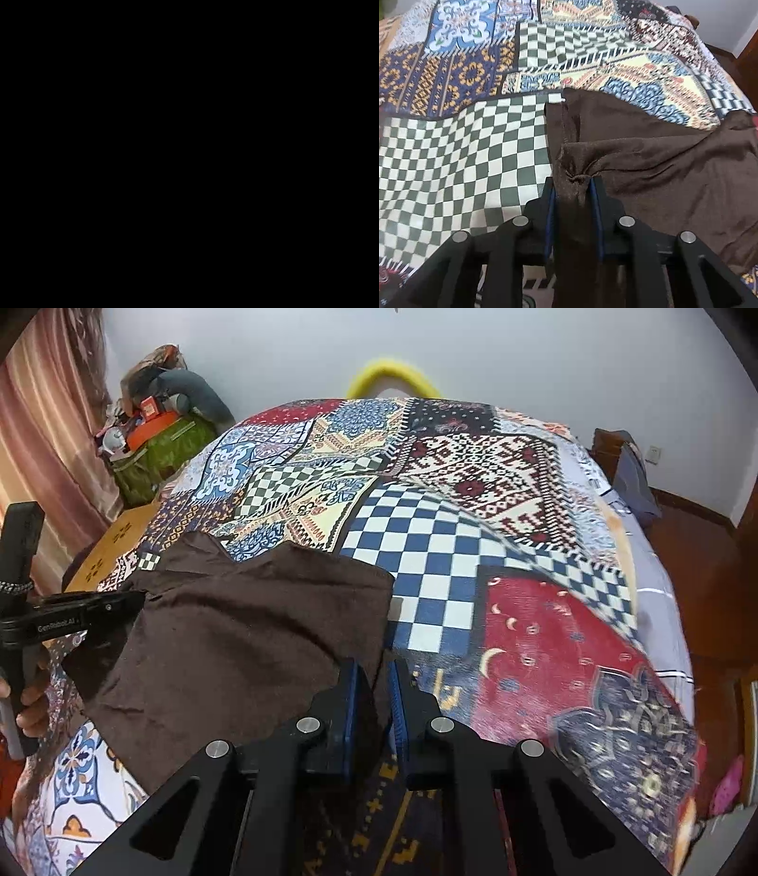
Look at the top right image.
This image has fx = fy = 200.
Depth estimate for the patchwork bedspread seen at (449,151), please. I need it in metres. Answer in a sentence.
Measured from the camera, the patchwork bedspread seen at (449,151) is 0.202 metres away.
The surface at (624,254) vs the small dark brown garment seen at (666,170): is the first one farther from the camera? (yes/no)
No
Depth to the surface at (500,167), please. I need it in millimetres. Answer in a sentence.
Seen from the camera, the surface at (500,167) lies at a depth of 164 millimetres.
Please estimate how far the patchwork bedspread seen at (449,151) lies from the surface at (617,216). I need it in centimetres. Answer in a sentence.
The surface at (617,216) lies at a distance from the patchwork bedspread seen at (449,151) of about 20.0 centimetres.
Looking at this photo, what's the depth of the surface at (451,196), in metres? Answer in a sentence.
Relative to the camera, the surface at (451,196) sits at a depth of 0.168 metres.
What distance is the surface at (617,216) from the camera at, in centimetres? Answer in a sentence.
The surface at (617,216) appears at a camera distance of 8.1 centimetres.
